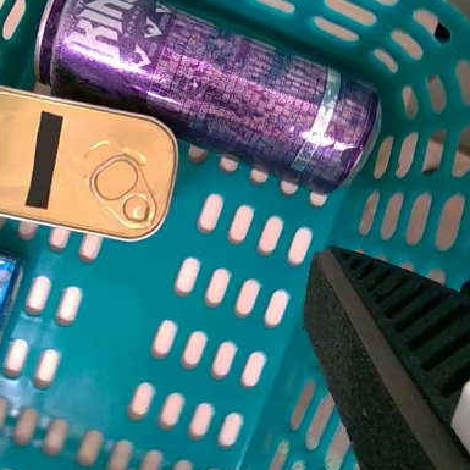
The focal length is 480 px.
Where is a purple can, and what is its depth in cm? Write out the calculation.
Position in the image: (265, 109)
Opposite edges: (41, 23), (369, 142)
Apparent size = sqrt((369 - 41)^2 + (142 - 23)^2) = 349 px
Real size: about 15.1 cm
Distance from the camera = focal length * real size / apparent size = 480 * 15.1 / 349 = 20.8 cm
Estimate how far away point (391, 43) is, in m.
0.221
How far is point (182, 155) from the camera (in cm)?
26.2
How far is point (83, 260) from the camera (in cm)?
26.1
